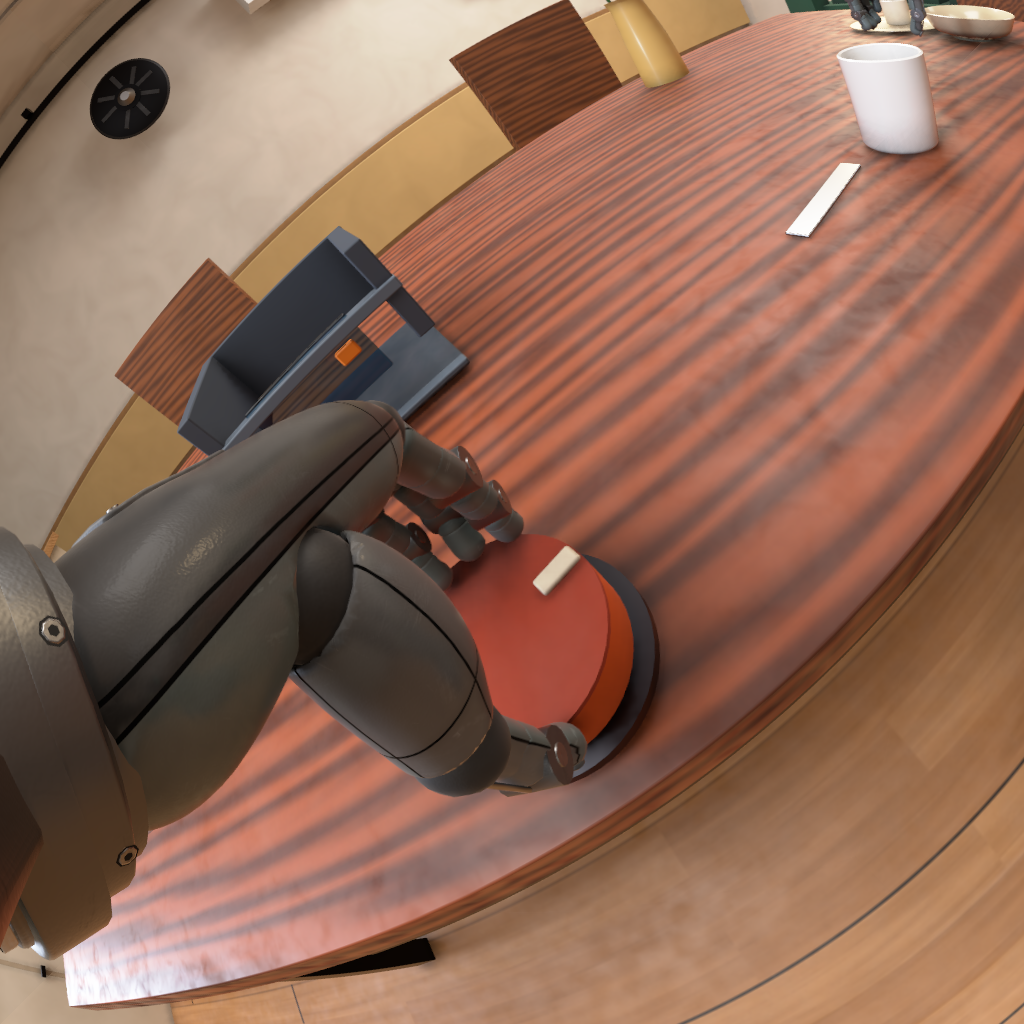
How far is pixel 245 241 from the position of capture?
284.5cm

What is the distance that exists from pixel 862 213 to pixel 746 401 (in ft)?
0.717

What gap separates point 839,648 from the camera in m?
0.195

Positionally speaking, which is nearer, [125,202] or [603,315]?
[603,315]

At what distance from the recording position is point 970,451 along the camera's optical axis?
0.170m

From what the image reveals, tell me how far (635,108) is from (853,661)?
3.509 feet

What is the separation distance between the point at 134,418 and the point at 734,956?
4302 millimetres

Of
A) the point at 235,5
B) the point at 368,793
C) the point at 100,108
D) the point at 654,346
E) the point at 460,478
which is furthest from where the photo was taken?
the point at 235,5

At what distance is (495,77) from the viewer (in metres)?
1.229

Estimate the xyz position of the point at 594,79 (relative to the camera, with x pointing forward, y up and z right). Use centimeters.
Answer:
(132.5, 152.5, 29.1)

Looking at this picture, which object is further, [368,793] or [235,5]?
[235,5]

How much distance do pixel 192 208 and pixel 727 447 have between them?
12.468 feet

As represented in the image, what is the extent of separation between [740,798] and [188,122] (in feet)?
13.864

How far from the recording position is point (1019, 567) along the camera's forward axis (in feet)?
2.036

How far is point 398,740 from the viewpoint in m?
0.093

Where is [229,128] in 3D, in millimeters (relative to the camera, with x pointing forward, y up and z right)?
(2323, 2535, -1867)

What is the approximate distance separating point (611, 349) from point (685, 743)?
0.875 ft

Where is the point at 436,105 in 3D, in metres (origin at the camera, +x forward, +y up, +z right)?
(2.723, 2.821, -0.524)

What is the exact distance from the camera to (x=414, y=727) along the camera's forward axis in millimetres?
92

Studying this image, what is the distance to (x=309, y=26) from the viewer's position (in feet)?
6.834

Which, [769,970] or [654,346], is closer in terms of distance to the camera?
[654,346]

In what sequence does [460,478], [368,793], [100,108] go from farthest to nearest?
[100,108], [368,793], [460,478]

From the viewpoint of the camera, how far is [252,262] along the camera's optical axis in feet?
9.386
